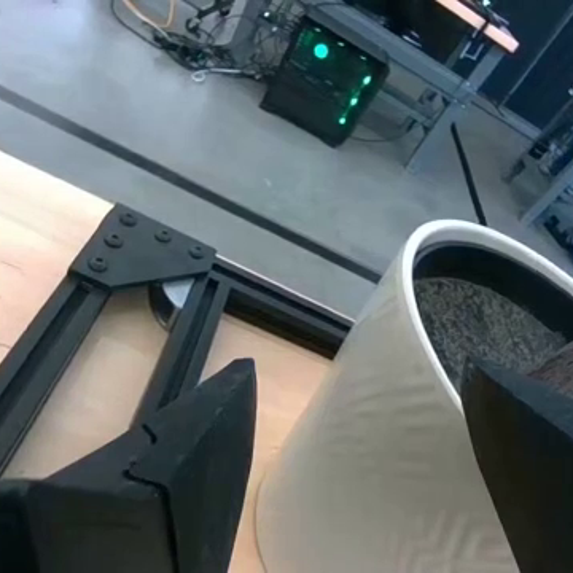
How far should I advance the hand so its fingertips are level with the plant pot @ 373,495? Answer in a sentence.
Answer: The forward distance from the fingertips along the gripper's axis to the plant pot @ 373,495 is 21 millimeters.
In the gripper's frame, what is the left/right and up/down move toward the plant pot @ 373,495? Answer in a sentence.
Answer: It's 7 millimeters to the right and 49 millimeters down in the gripper's frame.
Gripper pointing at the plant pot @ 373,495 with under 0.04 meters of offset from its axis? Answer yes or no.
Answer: no
